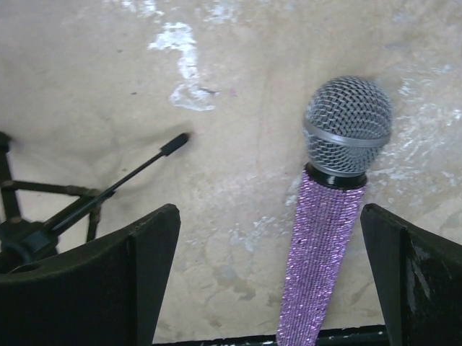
If the image were flipped top to bottom before planning, on which side, left or right, would the purple glitter microphone at (x=347, y=120) appear?
A) right
B) left

A) right

When the purple glitter microphone at (x=347, y=120) is dragged toward the photo's centre, which side of it trails, left or right?
A) right
B) left

A) right

